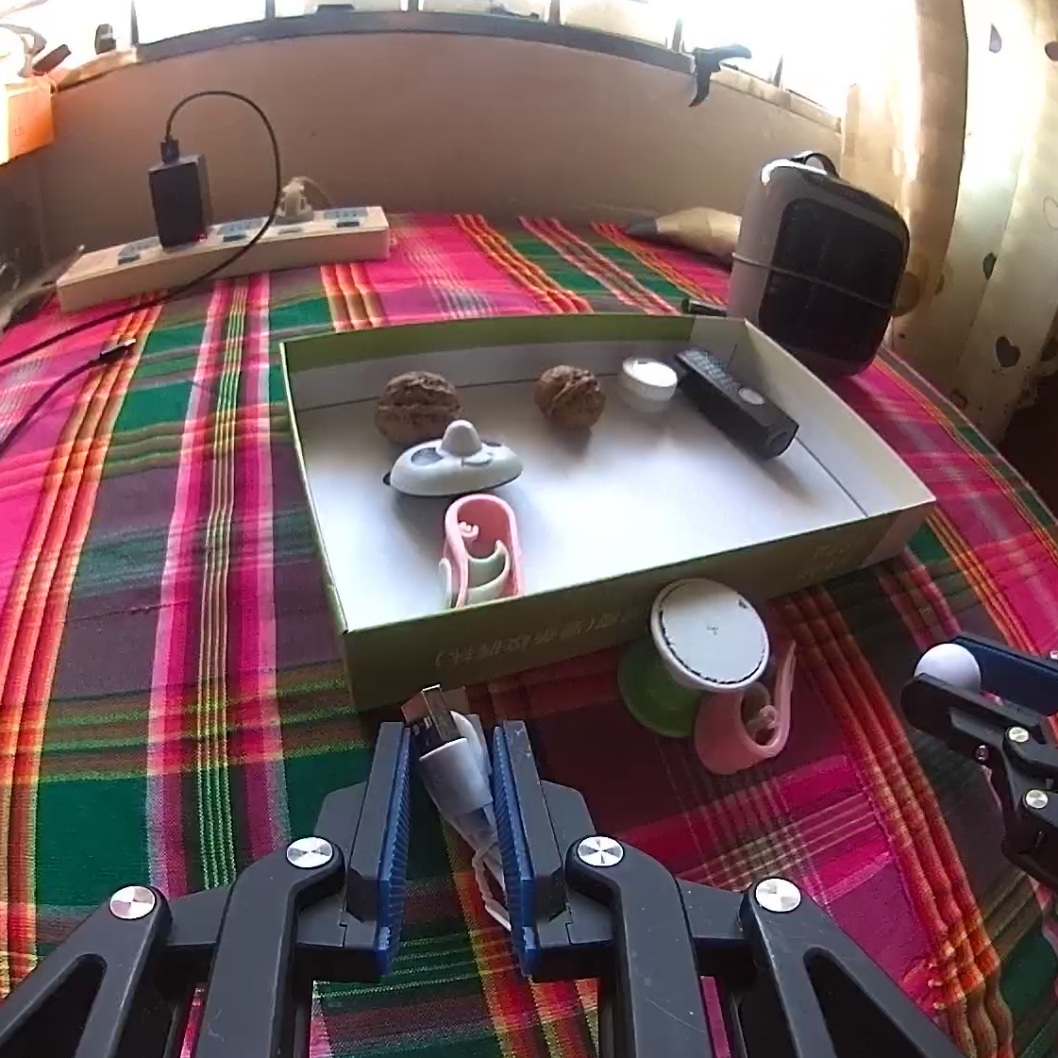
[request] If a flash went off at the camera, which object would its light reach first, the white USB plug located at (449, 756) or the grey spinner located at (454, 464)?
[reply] The white USB plug.
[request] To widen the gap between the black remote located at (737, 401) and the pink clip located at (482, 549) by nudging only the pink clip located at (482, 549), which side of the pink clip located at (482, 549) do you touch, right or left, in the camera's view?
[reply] Right.
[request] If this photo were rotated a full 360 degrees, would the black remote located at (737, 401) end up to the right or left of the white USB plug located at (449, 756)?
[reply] Right.
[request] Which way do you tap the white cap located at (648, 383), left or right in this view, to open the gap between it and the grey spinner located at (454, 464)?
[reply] Right.
